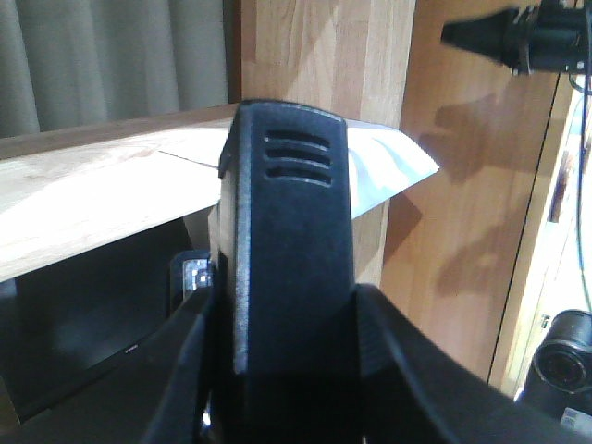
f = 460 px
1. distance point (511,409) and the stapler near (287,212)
Roughly 5.9 centimeters
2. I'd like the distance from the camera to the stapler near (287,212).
Roughly 10.9 centimeters
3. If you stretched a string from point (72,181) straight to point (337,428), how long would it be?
Roughly 33.0 centimeters
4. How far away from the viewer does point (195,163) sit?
Roughly 43.3 centimeters
